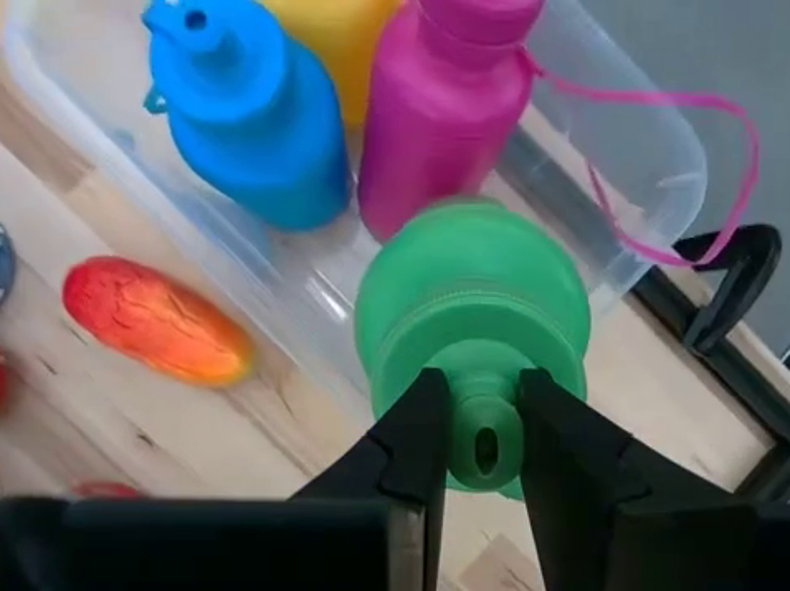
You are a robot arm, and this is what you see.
Prompt: The wrinkled orange-red mango: how wide, in metres? Digits only.
Response: 0.047

Prompt: Report the longest visible dimension of the wrinkled orange-red mango. (in metres) Digits only.
Response: 0.117

Prompt: Tell me the distance between the camera and the wrinkled orange-red mango. (in metres) Digits only.
Response: 0.300

Prompt: Ranking the yellow bottle seen at 336,25 and the green bottle seen at 471,302 by distance from the camera, which comes out farther?
Response: yellow bottle

